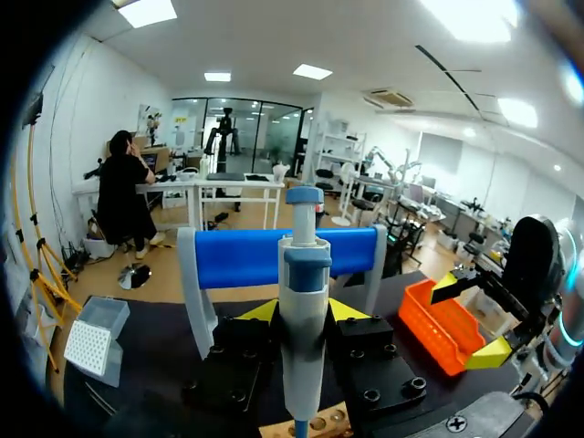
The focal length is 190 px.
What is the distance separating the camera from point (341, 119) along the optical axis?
4252mm

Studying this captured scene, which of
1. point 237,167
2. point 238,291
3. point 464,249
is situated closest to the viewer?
point 238,291

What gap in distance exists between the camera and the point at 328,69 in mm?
2489

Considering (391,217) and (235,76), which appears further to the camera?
(235,76)

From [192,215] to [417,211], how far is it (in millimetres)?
2141

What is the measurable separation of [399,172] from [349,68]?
6.570 ft

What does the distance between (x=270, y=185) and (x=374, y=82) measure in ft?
9.548

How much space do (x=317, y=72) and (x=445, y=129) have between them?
3369mm

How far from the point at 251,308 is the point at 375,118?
566.9cm

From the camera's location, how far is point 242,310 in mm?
419

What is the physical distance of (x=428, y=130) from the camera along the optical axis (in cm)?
415.6

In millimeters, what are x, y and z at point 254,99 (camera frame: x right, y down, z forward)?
(-1340, -3704, 4515)

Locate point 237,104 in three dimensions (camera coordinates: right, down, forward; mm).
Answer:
(-1803, -3536, 4477)

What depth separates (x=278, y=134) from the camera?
5298 millimetres

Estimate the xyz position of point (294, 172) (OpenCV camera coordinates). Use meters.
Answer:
(-0.212, -1.739, 5.879)

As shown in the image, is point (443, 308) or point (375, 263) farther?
point (443, 308)

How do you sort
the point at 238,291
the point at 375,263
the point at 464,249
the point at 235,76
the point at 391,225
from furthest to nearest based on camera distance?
the point at 235,76, the point at 464,249, the point at 391,225, the point at 238,291, the point at 375,263

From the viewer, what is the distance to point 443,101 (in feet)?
7.099

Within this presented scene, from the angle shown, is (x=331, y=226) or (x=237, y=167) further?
(x=237, y=167)

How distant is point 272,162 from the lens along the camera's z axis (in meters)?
5.637

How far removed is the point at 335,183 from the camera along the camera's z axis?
15.081 feet

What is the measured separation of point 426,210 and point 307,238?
84.20 inches

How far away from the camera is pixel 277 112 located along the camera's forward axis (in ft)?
16.277
